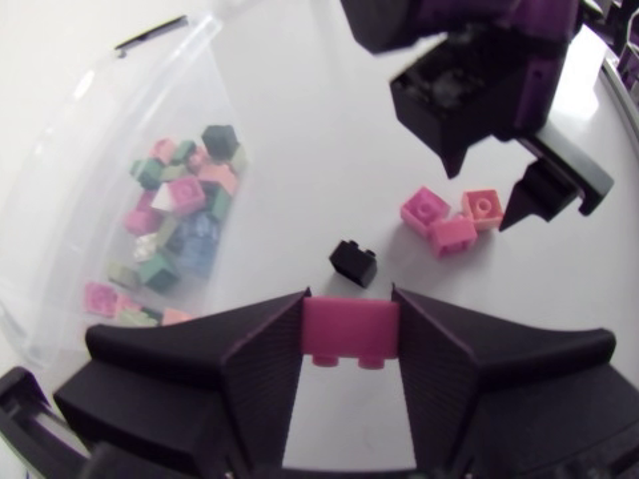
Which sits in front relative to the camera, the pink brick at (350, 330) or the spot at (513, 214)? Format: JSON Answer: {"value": "pink brick at (350, 330)"}
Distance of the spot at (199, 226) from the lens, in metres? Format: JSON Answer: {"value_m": 0.252}
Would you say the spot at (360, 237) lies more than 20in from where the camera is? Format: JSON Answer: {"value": false}
